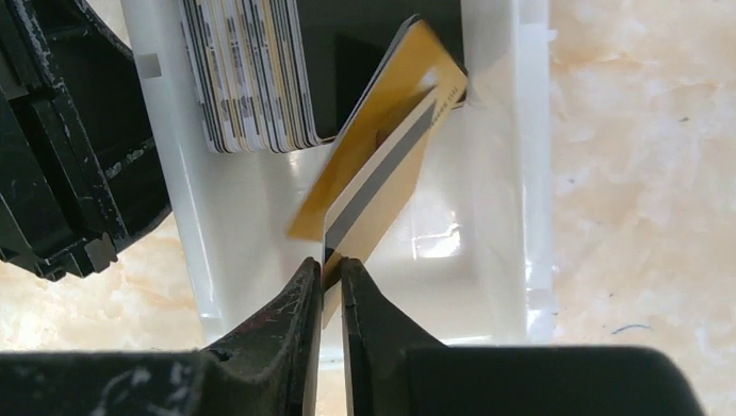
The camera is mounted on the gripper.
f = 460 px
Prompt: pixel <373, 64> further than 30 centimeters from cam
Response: no

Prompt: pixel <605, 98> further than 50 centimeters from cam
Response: no

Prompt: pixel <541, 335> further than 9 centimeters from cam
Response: yes

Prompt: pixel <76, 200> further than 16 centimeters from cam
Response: no

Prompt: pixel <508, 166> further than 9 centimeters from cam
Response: yes

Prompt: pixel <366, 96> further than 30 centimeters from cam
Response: no

